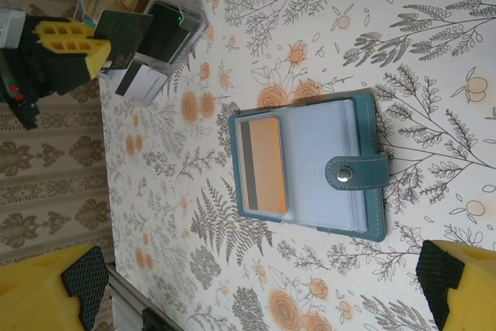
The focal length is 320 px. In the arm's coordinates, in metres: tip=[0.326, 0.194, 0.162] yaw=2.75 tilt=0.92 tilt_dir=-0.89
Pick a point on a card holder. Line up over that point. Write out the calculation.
Card holder: at (309, 168)
Going straight down, the gripper lands at: (446, 184)
Gap right in the image ≈ -0.097 m
Gap up in the image ≈ 0.001 m
Image right, in the arm's axes = (cos(yaw), sin(yaw)) = (cos(2.75), sin(2.75)) = (-0.924, 0.382)
Image up, in the arm's axes = (-sin(yaw), cos(yaw)) = (-0.382, -0.924)
Move = gap right × image right + gap up × image up = -0.097 × (-0.924, 0.382) + 0.001 × (-0.382, -0.924) = (0.089, -0.038) m
New position = tip + move = (0.326, 0.194) + (0.089, -0.038) = (0.415, 0.156) m
Length of the move = √(0.089² + (-0.038)²) = 0.097 m
Already lined up (within 0.02 m)? 0.097 ≥ 0.02, so no
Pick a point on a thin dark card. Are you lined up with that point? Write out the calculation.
Thin dark card: at (125, 37)
Going straight down, the gripper lands at: (446, 184)
Gap right in the image ≈ -0.276 m
Gap up in the image ≈ 0.129 m
Image right, in the arm's axes = (cos(yaw), sin(yaw)) = (cos(2.75), sin(2.75)) = (-0.924, 0.382)
Image up, in the arm's axes = (-sin(yaw), cos(yaw)) = (-0.382, -0.924)
Move = gap right × image right + gap up × image up = -0.276 × (-0.924, 0.382) + 0.129 × (-0.382, -0.924) = (0.206, -0.225) m
New position = tip + move = (0.326, 0.194) + (0.206, -0.225) = (0.532, -0.031) m
Length of the move = √(0.206² + (-0.225)²) = 0.305 m
Lined up (within 0.02 m)? 0.305 ≥ 0.02, so no
